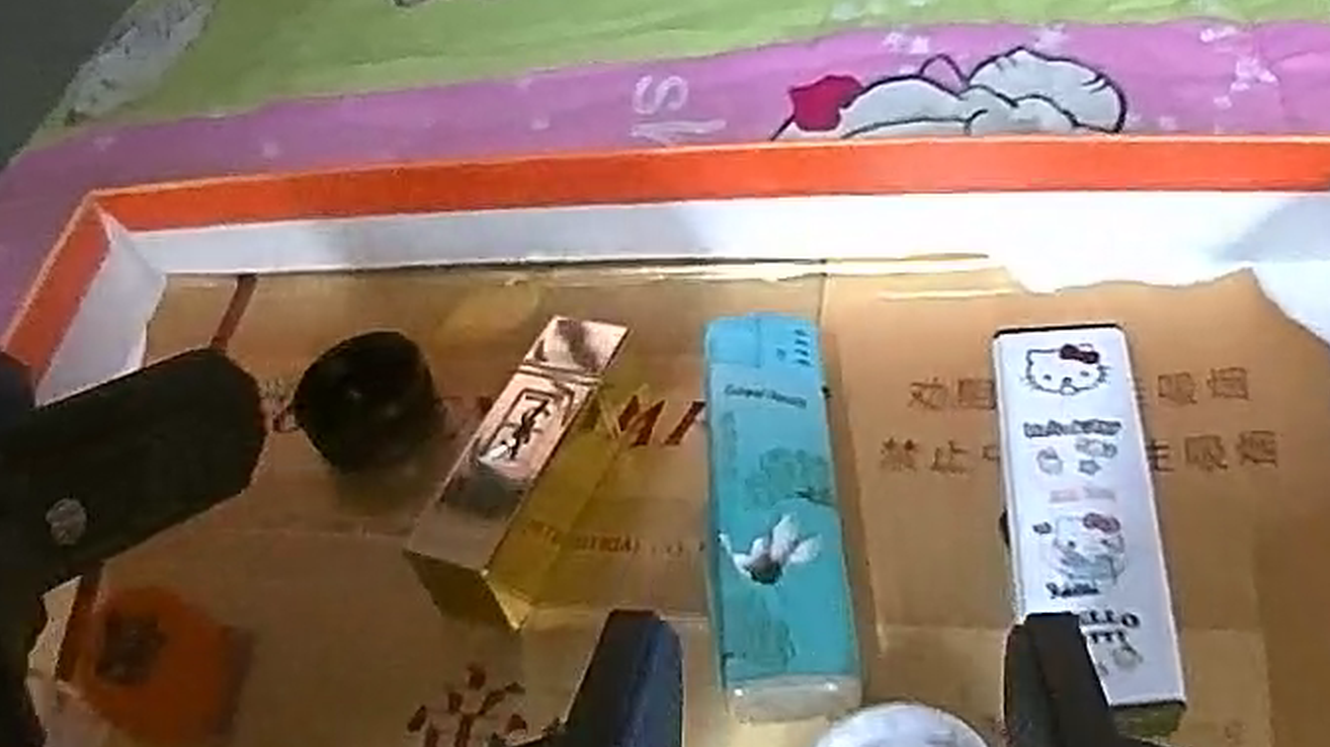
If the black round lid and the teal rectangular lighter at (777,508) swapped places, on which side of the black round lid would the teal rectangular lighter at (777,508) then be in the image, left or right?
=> left
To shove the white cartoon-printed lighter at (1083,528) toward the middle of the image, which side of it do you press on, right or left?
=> right
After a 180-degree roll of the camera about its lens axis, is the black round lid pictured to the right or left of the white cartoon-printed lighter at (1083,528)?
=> right
